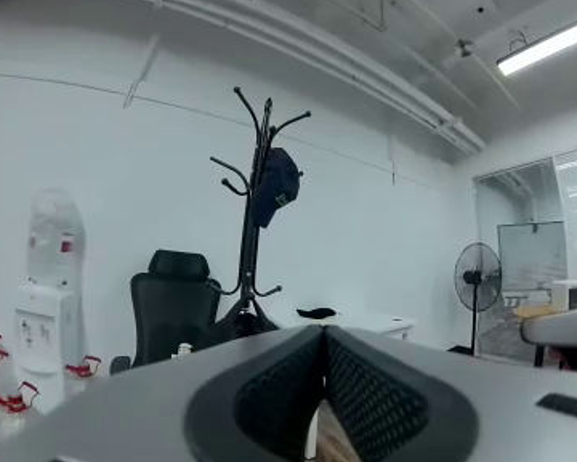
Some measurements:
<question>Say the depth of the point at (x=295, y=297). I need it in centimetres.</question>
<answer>181.0</answer>
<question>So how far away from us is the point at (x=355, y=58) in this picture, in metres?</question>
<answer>1.609</answer>
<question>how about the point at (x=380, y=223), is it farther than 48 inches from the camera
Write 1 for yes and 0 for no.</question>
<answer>1</answer>
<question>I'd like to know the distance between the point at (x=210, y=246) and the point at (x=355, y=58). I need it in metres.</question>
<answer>1.805</answer>
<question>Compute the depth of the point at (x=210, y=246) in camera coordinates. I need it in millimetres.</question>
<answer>1598</answer>
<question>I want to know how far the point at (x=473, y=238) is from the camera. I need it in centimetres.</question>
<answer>272.4</answer>
